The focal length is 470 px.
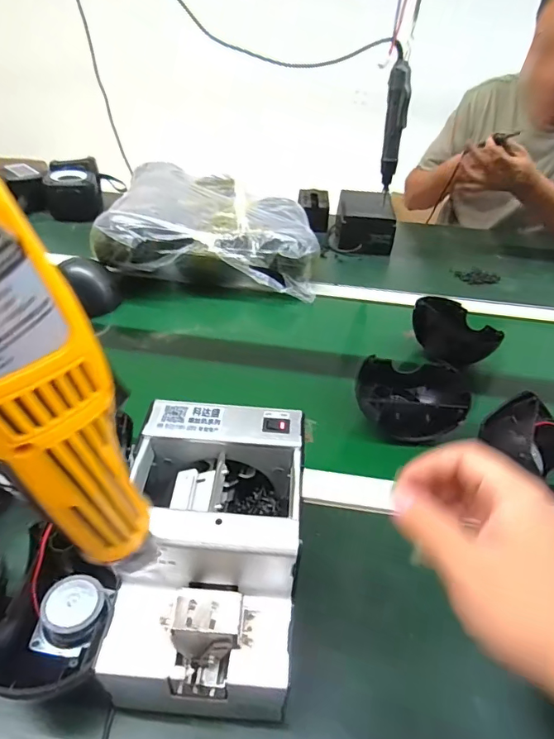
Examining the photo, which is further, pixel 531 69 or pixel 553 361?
pixel 553 361

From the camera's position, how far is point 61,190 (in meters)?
1.02

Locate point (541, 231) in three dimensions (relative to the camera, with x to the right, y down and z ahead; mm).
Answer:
(621, -324, 1104)

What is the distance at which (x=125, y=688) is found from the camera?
0.33 meters

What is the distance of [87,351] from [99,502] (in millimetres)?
70

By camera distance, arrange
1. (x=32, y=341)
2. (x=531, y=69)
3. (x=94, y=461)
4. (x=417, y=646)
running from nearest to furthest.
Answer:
(x=32, y=341), (x=94, y=461), (x=417, y=646), (x=531, y=69)

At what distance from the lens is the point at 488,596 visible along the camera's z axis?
231 mm

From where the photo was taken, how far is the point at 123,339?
85.9 centimetres

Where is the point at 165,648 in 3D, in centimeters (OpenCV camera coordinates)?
(-7.2, 18.2, 30.6)

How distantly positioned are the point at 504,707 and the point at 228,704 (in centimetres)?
20.7

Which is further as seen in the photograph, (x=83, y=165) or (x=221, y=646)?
(x=83, y=165)

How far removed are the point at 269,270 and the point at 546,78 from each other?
0.69m

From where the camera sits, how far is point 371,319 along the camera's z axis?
1.15 m

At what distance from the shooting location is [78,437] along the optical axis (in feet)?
0.47

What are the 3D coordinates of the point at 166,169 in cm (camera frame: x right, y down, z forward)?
(-26.4, -47.9, 112.3)

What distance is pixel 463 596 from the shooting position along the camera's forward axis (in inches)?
9.33

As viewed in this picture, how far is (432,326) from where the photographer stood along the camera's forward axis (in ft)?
2.29

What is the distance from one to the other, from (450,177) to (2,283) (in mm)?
1173

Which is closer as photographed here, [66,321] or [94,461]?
[66,321]

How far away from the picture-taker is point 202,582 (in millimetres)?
340

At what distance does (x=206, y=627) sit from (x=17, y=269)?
0.864ft

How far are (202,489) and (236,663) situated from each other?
11.6 cm

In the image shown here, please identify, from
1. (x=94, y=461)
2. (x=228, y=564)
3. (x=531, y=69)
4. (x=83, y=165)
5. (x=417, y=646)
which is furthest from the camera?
(x=83, y=165)
